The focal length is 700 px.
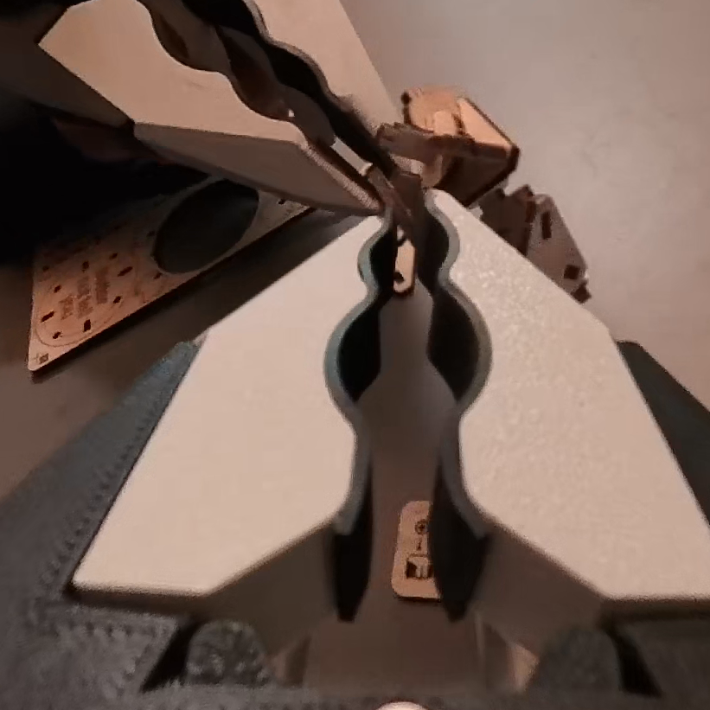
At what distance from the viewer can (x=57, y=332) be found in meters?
0.310

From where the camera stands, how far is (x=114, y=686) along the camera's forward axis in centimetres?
6.3

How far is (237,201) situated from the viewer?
12.13 inches

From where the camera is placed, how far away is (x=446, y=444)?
0.080m

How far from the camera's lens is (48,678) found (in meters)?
0.064

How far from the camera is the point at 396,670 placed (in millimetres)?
185

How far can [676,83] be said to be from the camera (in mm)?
242

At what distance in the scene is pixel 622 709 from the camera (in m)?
0.055

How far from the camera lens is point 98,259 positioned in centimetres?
32.8
